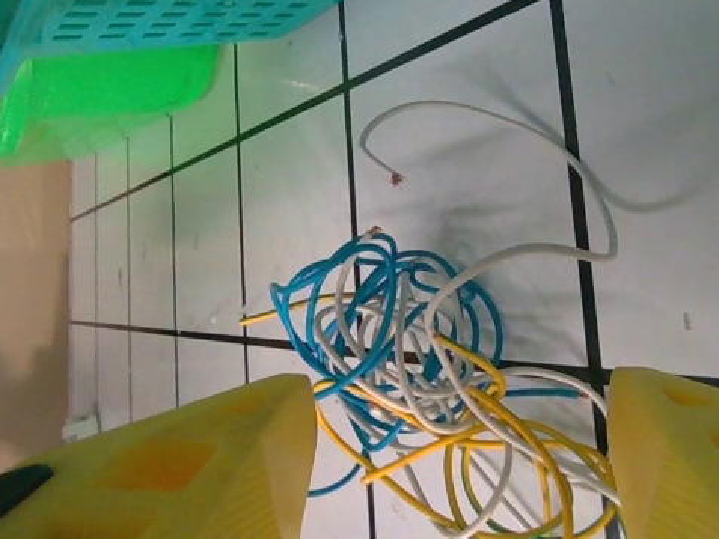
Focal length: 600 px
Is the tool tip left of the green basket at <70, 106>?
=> no
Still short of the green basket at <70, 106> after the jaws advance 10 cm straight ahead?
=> yes
